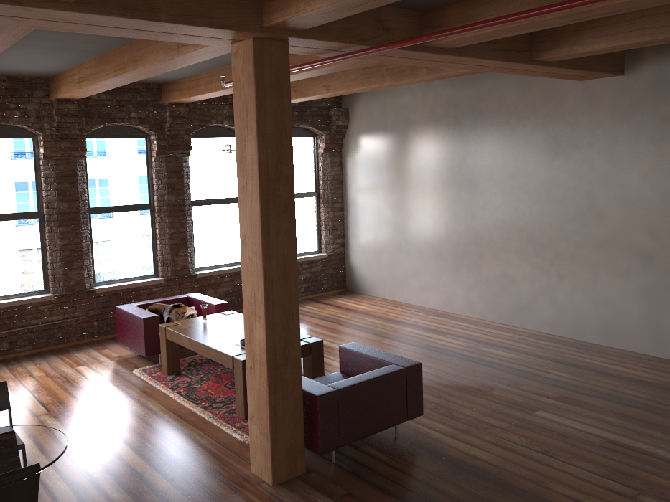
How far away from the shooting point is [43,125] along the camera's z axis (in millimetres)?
7743

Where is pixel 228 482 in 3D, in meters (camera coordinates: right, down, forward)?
(-0.76, 1.65, 4.62)

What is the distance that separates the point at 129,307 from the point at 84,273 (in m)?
1.11

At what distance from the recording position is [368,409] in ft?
16.0

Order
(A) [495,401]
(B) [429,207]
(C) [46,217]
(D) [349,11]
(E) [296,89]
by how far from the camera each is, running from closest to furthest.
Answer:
(D) [349,11] → (A) [495,401] → (C) [46,217] → (E) [296,89] → (B) [429,207]

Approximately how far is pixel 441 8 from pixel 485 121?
3.90 m

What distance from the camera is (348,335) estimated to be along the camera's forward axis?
826 centimetres

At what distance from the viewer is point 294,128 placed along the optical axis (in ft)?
33.8

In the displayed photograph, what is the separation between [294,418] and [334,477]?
517 millimetres

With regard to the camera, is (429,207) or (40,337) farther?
(429,207)

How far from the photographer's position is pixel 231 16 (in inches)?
152

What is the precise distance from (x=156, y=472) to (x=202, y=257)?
5008 millimetres

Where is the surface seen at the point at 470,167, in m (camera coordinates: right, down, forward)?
(1.86, -1.15, 8.69)

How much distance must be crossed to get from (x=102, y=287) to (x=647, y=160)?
269 inches

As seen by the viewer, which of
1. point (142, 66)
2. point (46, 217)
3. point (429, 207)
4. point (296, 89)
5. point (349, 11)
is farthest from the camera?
point (429, 207)

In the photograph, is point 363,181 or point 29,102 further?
point 363,181

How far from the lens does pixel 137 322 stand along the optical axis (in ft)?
23.7

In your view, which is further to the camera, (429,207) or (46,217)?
(429,207)

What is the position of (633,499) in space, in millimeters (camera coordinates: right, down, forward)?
(1933, 1610, 4221)

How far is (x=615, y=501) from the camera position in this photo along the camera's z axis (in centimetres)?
420

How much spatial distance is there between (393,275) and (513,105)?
3.35 metres

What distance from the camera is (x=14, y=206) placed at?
785 cm

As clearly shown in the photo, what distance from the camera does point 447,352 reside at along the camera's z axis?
744 centimetres
